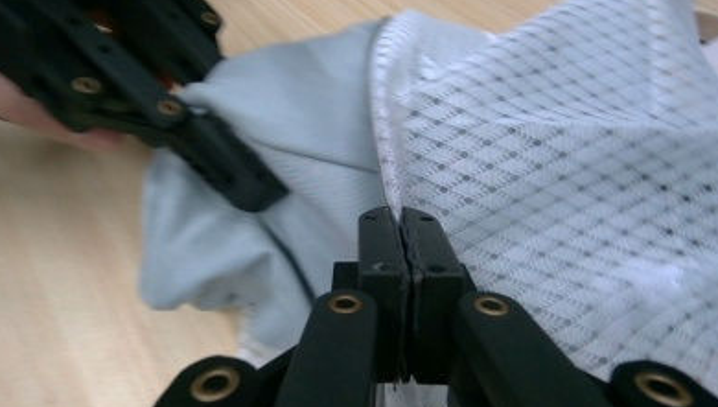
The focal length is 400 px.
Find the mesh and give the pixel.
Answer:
[555,164]

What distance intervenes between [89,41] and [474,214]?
5.65 inches

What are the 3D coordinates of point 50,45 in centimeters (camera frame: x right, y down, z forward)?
(-8.9, -4.6, 11.4)

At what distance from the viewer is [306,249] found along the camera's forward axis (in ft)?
0.486

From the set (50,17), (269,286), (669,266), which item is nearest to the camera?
(50,17)

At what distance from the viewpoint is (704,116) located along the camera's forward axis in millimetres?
185

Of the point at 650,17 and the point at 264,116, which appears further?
the point at 650,17

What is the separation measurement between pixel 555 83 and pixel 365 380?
0.544ft

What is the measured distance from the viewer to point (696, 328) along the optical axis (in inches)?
6.59

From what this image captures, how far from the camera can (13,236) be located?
18.6cm

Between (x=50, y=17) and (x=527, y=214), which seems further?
(x=527, y=214)

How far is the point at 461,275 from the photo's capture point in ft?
0.246

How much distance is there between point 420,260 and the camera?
0.080 metres

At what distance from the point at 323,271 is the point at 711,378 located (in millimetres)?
163

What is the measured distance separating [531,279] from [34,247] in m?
0.223

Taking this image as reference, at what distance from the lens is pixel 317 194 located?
0.139m

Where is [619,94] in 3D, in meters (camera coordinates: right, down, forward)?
(0.117, -0.049, 0.180)

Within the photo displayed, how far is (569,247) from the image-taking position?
0.560 feet
